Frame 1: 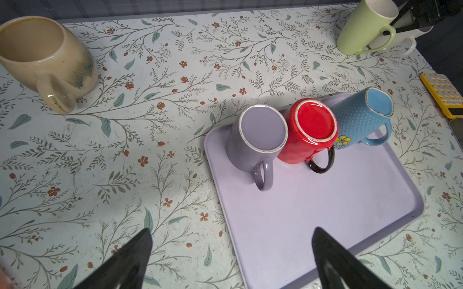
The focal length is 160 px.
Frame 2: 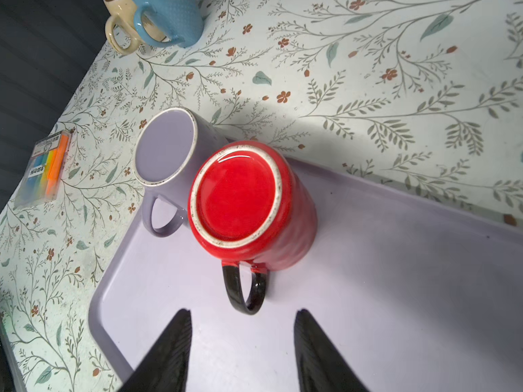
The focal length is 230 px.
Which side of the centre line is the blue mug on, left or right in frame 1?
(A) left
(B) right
(B)
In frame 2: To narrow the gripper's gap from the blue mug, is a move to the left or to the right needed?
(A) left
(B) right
(A)
